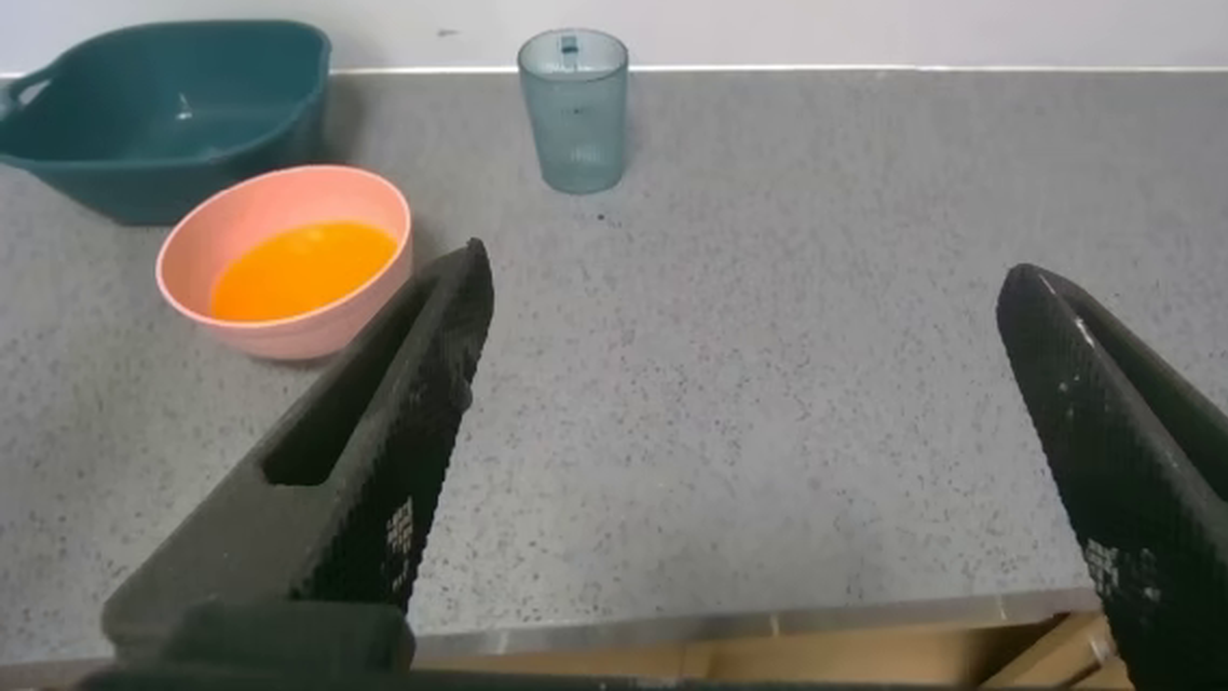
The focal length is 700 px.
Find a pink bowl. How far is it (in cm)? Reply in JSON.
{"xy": [290, 197], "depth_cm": 48.6}
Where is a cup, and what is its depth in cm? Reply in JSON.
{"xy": [572, 61], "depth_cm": 57.5}
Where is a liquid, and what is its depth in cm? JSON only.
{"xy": [314, 262], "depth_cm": 49.1}
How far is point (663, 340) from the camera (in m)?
0.485
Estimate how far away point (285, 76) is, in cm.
62.1
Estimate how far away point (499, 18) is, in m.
0.684
